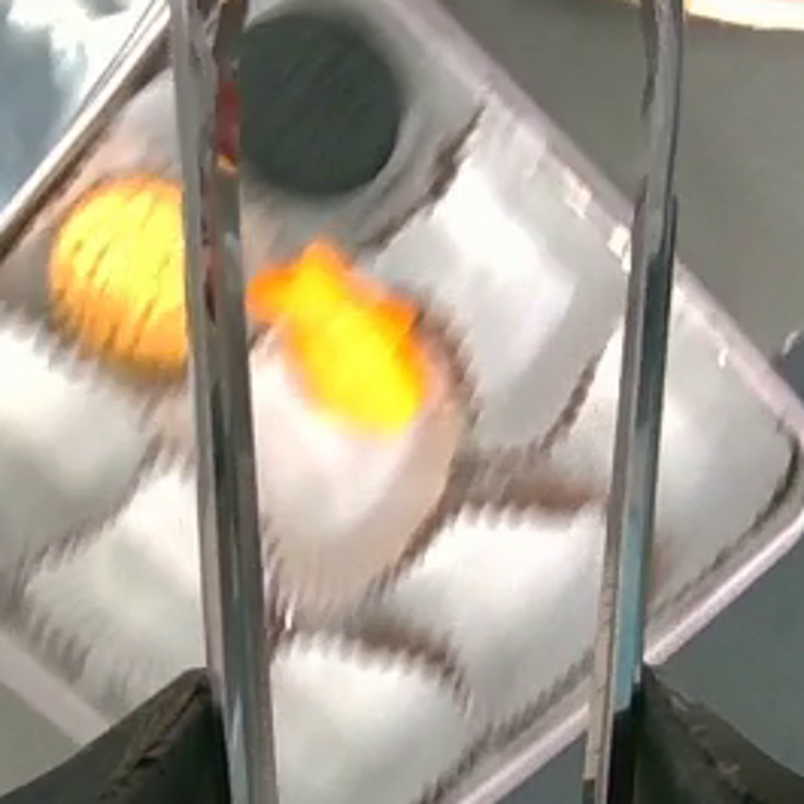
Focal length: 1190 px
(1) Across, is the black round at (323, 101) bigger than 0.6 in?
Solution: Yes
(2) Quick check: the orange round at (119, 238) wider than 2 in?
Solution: No
